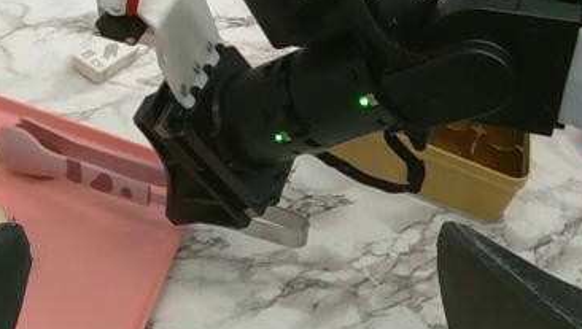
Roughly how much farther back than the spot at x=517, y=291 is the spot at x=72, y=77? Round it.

50 centimetres.

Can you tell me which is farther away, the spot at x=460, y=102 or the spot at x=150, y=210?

The spot at x=150, y=210, by depth.

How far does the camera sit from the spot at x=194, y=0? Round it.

Its depth is about 39 centimetres.

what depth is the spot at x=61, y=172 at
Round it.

It's 50 centimetres away.

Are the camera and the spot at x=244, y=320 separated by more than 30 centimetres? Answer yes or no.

yes

